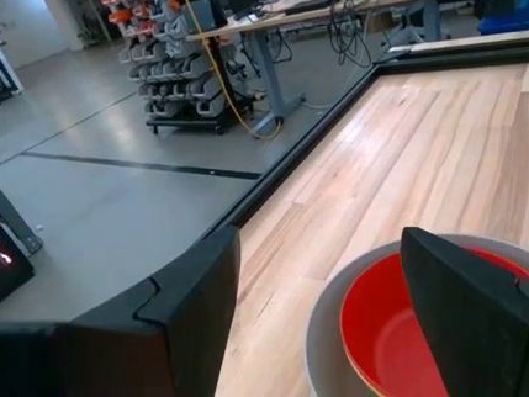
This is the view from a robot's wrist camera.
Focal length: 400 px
Question: Sideways move to line up with the red bowl located at column 395, row 322, please.
Answer: 6.1 cm right, roughly.

Question: In this picture, how far from the camera is the red bowl located at column 395, row 322?
Answer: The red bowl located at column 395, row 322 sits about 26.4 cm away.

Question: Give the vertical distance between the gripper's pointing direction and the red bowl located at column 395, row 322 in the hand-mounted camera view.
Answer: Estimate: 12.4 cm down.

